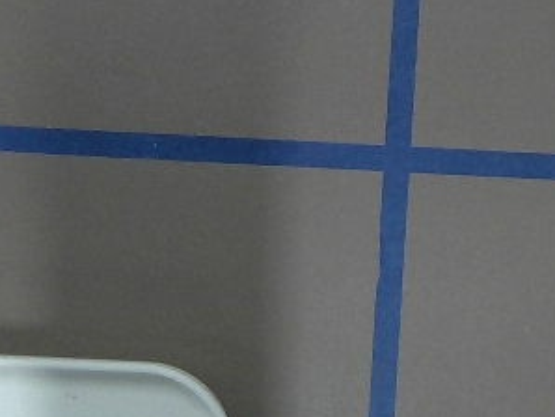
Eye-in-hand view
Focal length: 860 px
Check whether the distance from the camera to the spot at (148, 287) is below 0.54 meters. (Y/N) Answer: Y
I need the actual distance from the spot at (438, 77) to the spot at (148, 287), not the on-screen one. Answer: 0.139 meters
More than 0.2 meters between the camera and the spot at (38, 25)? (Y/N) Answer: Y
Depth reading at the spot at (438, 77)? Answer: 0.322 meters
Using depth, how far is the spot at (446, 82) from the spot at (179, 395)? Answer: 0.159 meters
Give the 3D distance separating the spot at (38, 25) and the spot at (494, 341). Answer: 0.215 meters
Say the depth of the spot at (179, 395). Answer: 0.345 meters
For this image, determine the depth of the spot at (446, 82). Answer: 0.322 meters
